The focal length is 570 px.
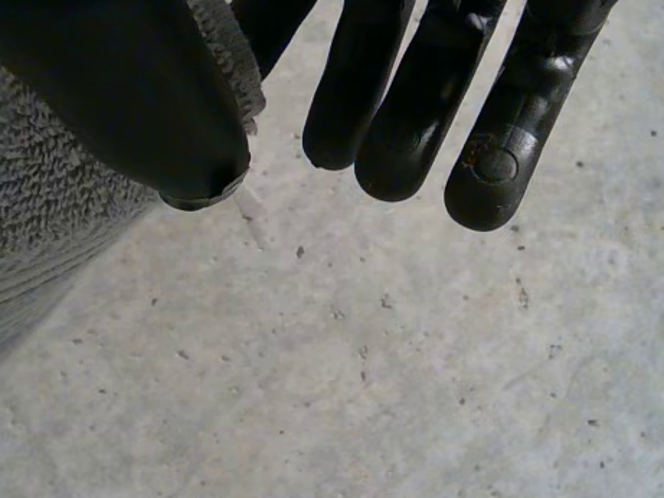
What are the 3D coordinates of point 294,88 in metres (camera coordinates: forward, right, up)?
(0.591, -0.040, 0.170)

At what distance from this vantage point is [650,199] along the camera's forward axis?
0.74 metres

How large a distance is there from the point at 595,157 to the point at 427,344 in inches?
12.88

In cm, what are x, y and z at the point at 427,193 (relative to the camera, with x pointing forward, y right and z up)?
(64.0, 10.6, 6.3)

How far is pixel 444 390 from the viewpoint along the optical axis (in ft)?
2.08

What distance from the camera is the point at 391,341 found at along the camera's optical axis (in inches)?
24.25

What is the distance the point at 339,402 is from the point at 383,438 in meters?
0.06

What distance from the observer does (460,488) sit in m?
0.64

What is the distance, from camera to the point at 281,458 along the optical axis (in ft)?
1.88

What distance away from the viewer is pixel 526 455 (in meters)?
0.67

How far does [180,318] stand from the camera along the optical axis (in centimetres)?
54.5

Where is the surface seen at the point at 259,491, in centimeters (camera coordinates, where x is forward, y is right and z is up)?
(56.4, -7.1, -23.6)

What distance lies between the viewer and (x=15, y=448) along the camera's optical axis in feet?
1.62

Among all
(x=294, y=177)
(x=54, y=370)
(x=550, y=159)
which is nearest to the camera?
(x=54, y=370)

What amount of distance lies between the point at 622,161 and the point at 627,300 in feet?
0.57

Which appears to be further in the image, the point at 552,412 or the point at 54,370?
the point at 552,412

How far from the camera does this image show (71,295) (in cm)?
51.3

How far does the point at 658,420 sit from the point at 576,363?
144 millimetres

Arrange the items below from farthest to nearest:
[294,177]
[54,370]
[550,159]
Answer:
[550,159] > [294,177] > [54,370]

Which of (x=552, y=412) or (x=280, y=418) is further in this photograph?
(x=552, y=412)

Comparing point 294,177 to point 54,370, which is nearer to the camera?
point 54,370

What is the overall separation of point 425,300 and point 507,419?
16.9 centimetres

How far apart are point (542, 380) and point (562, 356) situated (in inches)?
1.57
